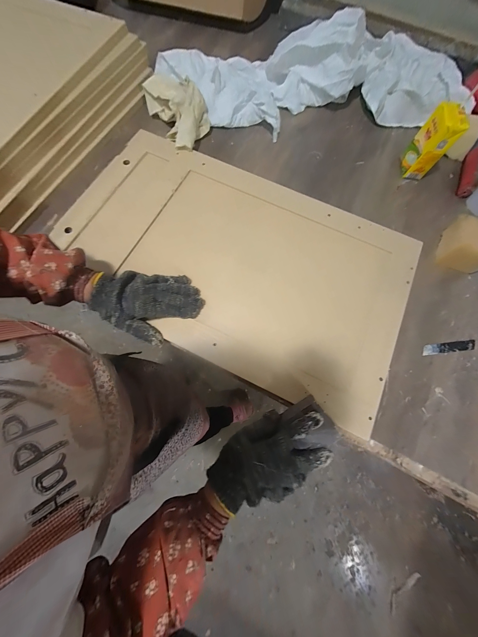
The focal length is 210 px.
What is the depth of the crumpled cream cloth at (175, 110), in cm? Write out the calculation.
Endpoints: (153, 74), (202, 137)
True size ≈ 17.7 cm
Apparent size = √((202 - 153)² + (137 - 74)²) = 80 px
Depth = focal length × true size / apparent size = 210 × 17.7 / 80 = 46.5 cm
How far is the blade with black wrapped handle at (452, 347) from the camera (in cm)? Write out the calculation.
Endpoints: (422, 350), (475, 344)
True size ≈ 9.3 cm
Apparent size = √((475 - 422)² + (350 - 344)²) = 53 px
Depth = focal length × true size / apparent size = 210 × 9.3 / 53 = 36.8 cm
